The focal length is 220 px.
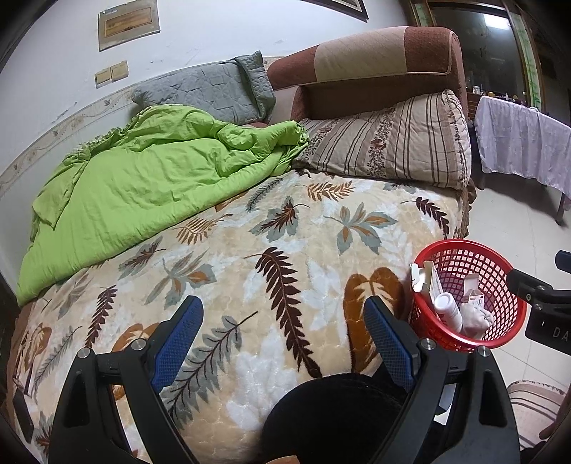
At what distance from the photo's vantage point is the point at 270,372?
0.209 m

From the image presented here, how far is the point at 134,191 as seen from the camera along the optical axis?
58.0cm

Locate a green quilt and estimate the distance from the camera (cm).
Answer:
(143, 186), 59.5 cm

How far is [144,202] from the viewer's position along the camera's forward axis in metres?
0.590

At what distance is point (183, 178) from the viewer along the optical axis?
2.190ft

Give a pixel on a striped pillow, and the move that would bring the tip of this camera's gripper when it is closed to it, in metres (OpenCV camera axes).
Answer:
(393,143), offset (0.311, -0.304, 0.398)

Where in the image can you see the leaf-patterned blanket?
[286, 250]

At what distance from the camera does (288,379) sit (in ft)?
0.667

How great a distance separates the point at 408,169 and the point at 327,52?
2.083 feet

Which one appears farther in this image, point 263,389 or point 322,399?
point 263,389

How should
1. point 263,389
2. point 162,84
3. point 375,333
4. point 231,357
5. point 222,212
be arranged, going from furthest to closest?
point 162,84 → point 222,212 → point 231,357 → point 263,389 → point 375,333

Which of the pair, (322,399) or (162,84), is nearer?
(322,399)

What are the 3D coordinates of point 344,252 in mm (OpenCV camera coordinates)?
(97, 24, 344)

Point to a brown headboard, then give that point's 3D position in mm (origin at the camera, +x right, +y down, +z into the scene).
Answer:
[375,68], at (318, -589, 544)

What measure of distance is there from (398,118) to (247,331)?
0.699 metres

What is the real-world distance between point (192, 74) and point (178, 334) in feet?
3.449

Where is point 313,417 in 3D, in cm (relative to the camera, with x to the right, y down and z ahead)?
(2.3, 13.8, 12.5)

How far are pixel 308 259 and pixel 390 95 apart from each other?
69.2cm

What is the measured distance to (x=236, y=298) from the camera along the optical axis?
309 mm

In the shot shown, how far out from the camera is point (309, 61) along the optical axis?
0.737 m

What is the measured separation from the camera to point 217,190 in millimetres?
642

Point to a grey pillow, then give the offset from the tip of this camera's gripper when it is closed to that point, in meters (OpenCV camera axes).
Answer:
(211,93), offset (-0.323, -0.676, 0.652)
